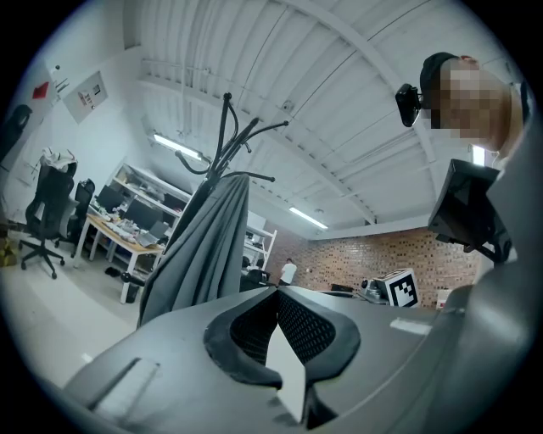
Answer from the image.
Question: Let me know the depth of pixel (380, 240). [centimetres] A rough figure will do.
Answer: Maybe 229 centimetres.

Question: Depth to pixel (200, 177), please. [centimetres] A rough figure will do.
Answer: It's roughly 298 centimetres from the lens.

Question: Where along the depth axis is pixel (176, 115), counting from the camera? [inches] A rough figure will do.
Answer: That's 65 inches.

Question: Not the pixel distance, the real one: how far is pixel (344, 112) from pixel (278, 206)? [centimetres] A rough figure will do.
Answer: About 248 centimetres apart.

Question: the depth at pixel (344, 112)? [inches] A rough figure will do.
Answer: About 43 inches.

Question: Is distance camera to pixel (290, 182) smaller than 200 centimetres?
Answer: no

